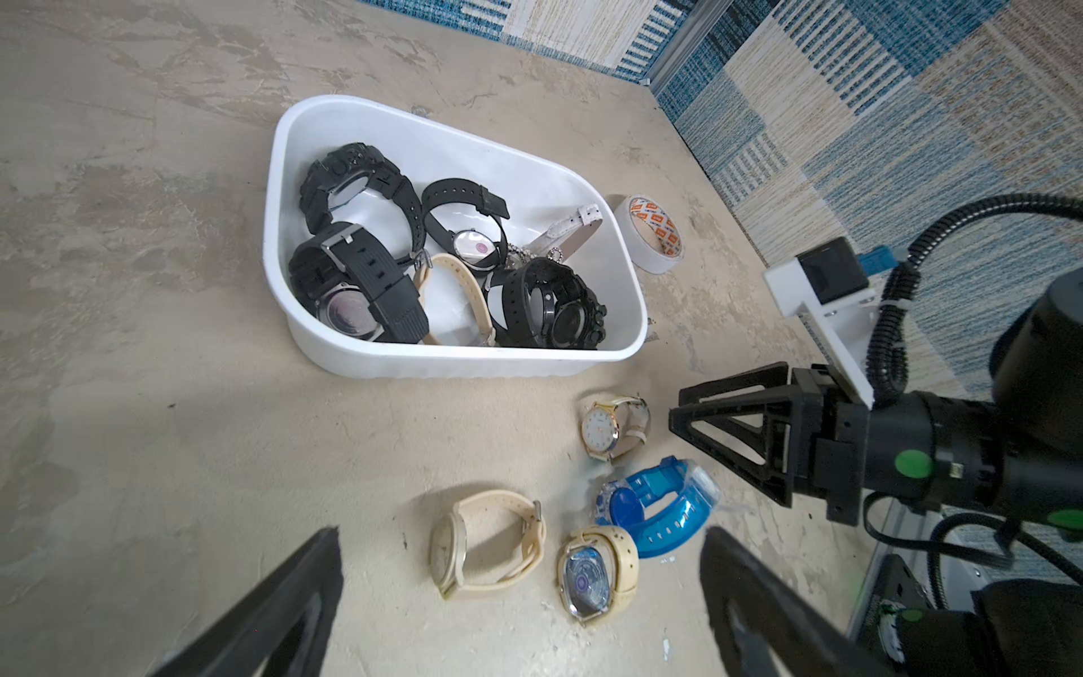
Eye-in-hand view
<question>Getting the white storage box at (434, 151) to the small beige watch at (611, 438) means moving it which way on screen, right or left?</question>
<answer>right</answer>
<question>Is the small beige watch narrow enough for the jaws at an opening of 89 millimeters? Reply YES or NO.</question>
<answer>YES</answer>
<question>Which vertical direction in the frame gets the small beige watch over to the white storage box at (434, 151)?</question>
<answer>up</answer>
